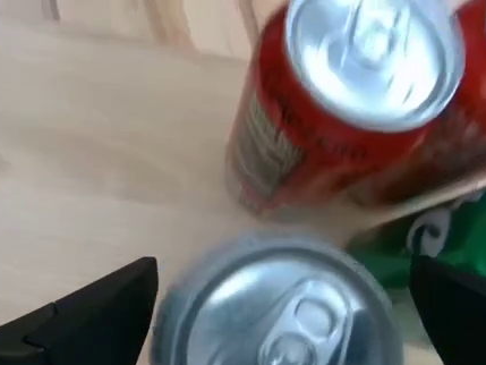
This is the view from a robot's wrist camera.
the red cola can at (x=355, y=71) in-plane gripper correction (cm; positive means right and up) = +2.0, +5.5
the red cola can at (x=355, y=71) distance from lens (cm) = 10.8
